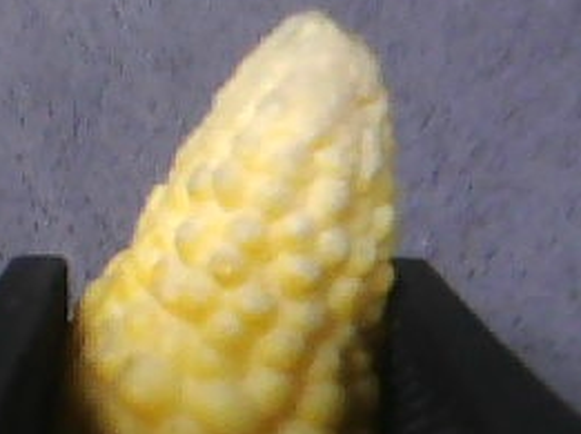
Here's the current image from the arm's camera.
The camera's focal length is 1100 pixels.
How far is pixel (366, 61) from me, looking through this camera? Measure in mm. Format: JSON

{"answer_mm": 112}

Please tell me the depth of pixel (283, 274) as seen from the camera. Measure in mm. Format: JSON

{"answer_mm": 101}

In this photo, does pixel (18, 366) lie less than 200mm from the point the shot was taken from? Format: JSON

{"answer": true}

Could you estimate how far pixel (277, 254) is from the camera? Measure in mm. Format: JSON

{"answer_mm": 102}

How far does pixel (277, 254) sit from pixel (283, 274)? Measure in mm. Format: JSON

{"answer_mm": 2}

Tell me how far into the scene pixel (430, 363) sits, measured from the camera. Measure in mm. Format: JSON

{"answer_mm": 97}

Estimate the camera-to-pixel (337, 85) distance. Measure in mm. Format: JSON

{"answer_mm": 107}

